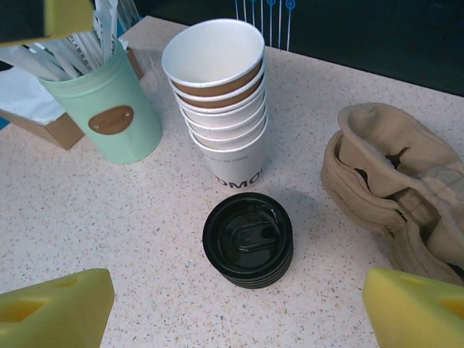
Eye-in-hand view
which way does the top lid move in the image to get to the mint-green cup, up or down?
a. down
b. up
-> b
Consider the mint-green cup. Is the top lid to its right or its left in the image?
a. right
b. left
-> a
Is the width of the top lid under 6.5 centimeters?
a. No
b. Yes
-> a
